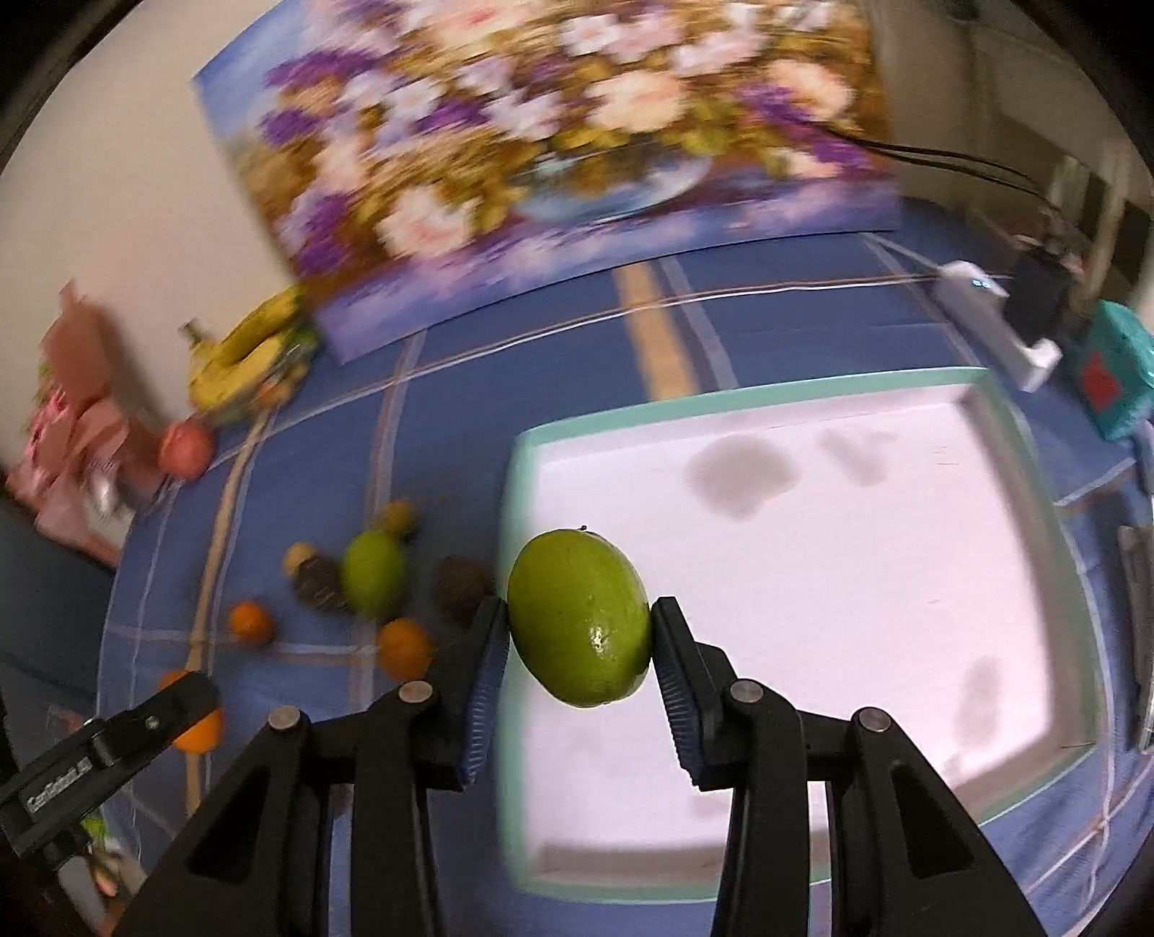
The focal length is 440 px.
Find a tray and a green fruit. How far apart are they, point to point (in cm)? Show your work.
Tray: pixel (852, 576), depth ≈ 17.8 cm
Green fruit: pixel (578, 627), depth ≈ 10.1 cm
Offset across the image ≈ 13.1 cm
Depth offset = 17.8 − 10.1 = 7.7 cm
Total distance = √(offset across the image² + depth offset²) = √(13.1² + 7.7²) = 15.2 cm
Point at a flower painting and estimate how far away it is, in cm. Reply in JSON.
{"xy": [547, 137], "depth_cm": 25.9}
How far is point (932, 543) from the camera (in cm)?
16.9
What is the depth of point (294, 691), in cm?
23.2
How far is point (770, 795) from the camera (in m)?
0.049
